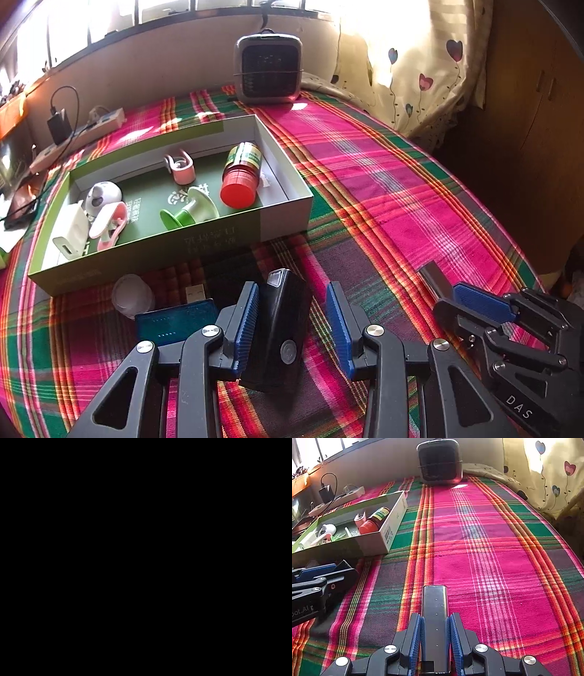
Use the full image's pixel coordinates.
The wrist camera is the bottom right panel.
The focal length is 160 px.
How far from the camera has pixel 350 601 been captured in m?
0.15

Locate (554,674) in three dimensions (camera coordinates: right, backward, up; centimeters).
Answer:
(8.9, -7.1, -8.3)

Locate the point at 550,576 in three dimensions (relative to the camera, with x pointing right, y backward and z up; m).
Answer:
(0.122, -0.142, -0.017)

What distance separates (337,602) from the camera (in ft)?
0.51

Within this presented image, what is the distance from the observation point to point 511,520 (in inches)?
9.18

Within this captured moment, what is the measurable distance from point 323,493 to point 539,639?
0.72 meters

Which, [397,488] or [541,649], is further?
[397,488]

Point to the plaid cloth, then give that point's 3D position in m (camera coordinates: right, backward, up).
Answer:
(500, 564), at (0.067, -0.165, -0.007)

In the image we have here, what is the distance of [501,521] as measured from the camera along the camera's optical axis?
0.23 metres

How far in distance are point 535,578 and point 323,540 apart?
343mm

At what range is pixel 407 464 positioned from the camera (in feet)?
1.83

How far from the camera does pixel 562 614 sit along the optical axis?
108 mm

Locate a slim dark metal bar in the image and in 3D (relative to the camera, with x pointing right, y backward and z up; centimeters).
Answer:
[435,611], at (-0.2, -11.9, -4.2)

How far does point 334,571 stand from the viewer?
0.526 ft

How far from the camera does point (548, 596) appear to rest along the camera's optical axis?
0.12m

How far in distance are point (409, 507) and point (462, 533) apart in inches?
6.00

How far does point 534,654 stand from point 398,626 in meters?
0.12

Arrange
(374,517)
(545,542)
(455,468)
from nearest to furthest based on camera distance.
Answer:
(545,542) < (374,517) < (455,468)

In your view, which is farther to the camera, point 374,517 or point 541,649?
point 374,517
